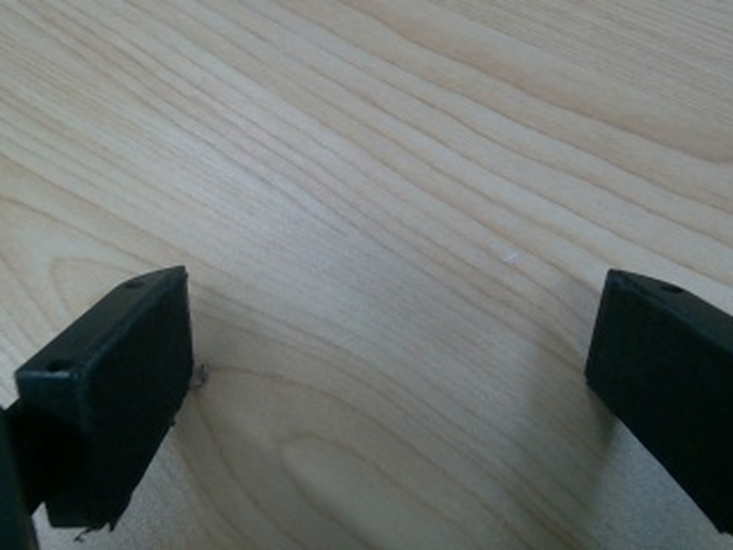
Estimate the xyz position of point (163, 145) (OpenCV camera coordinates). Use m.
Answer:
(-0.053, -0.034, 0.127)

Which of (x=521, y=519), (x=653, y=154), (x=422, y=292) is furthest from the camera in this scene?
(x=653, y=154)

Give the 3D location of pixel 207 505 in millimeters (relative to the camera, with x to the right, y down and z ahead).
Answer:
(-29, 42, 89)

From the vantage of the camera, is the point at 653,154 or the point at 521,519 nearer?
the point at 521,519

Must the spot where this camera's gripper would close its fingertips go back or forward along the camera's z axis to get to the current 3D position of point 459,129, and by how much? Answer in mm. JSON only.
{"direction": "forward", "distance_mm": 21}

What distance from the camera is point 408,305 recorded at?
109mm

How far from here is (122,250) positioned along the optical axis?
112 mm

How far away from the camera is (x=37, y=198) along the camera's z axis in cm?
11.8

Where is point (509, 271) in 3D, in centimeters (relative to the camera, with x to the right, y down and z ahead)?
(3.2, -0.1, 11.4)

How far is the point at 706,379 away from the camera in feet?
0.221

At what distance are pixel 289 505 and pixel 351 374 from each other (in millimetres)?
27

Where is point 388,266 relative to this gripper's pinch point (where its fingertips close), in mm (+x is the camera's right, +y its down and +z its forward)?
(2, -8, 1)

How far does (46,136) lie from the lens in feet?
0.417

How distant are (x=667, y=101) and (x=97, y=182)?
0.154 meters

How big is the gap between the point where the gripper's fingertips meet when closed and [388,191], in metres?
0.029

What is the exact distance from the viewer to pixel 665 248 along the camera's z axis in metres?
0.119

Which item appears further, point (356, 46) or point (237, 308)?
point (356, 46)

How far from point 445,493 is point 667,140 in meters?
0.108

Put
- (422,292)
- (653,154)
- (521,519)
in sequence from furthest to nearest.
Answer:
(653,154) → (422,292) → (521,519)

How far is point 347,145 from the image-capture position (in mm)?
129

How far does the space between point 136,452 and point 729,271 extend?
0.417 ft

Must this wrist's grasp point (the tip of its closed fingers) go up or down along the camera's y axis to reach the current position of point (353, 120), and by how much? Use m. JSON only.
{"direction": "up", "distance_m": 0.048}

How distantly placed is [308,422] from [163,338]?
3.4 cm

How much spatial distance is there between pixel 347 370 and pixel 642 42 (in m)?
0.134

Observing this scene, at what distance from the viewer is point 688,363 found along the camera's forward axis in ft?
0.230

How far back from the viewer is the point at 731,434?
64 mm

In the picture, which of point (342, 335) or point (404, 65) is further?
point (404, 65)
